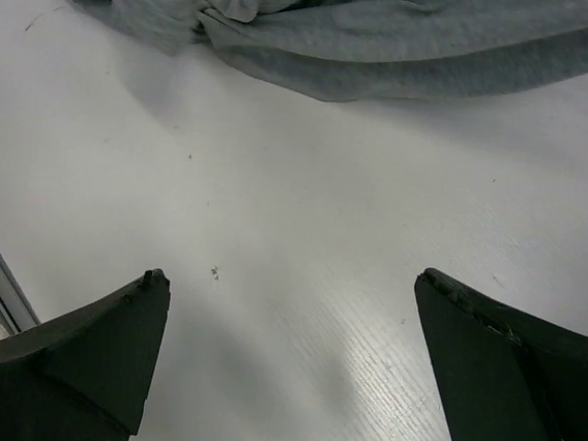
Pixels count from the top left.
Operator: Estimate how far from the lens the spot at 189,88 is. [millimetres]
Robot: 348
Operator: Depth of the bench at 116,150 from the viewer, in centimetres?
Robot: 32.8
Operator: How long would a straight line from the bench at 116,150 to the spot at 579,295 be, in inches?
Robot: 14.5
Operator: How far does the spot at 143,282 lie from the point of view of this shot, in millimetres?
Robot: 129
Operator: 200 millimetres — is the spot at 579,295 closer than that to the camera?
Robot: No.
